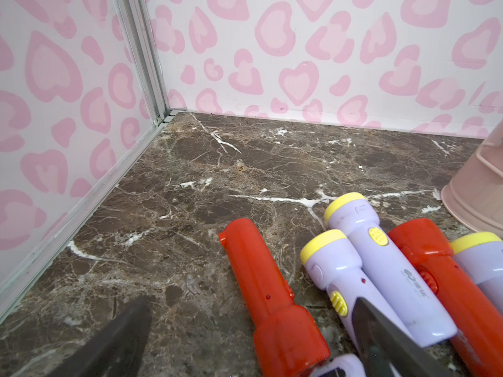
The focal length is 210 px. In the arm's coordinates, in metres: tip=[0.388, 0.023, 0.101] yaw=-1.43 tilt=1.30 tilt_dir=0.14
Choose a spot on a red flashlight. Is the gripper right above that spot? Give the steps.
Red flashlight: pixel (291, 347)
Where the gripper would land: (248, 357)
Gap right in the picture ≈ 0.026 m
Gap up in the picture ≈ -0.003 m
Picture right, in the arm's axes = (cos(yaw), sin(yaw)) = (cos(-1.43), sin(-1.43)) = (0.140, -0.990)
Picture up, in the arm's axes = (-sin(yaw), cos(yaw)) = (0.990, 0.140)
Move = gap right · picture right + gap up · picture up = 0.026 · (0.140, -0.990) + (-0.003) · (0.990, 0.140) = (0.001, -0.026) m
Goal = tip + move = (0.388, 0.023) + (0.001, -0.026) = (0.389, -0.003) m
Distance to move = √(0.001² + (-0.026)²) = 0.026 m
Lined up (within 0.02 m)? 0.026 ≥ 0.02, so no
